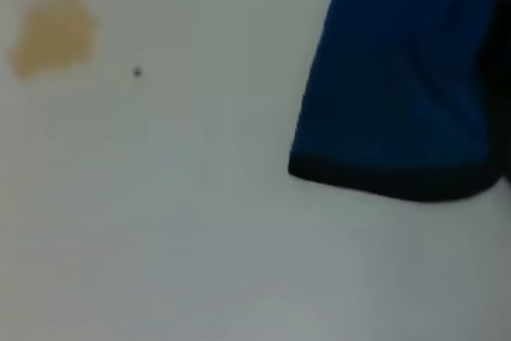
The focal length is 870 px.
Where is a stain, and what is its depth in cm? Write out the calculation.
Location: (59, 23)
Endpoints: (12, 51), (93, 18)
Size in pixels = sqrt((93 - 12)**2 + (51 - 18)**2) = 87 px
Actual size ~ 4.6 cm
Depth = focal length * actual size / size in pixels = 870 * 4.6 / 87 = 46.0 cm
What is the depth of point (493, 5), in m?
0.431
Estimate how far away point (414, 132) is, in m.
0.417
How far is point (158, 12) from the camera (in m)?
0.464
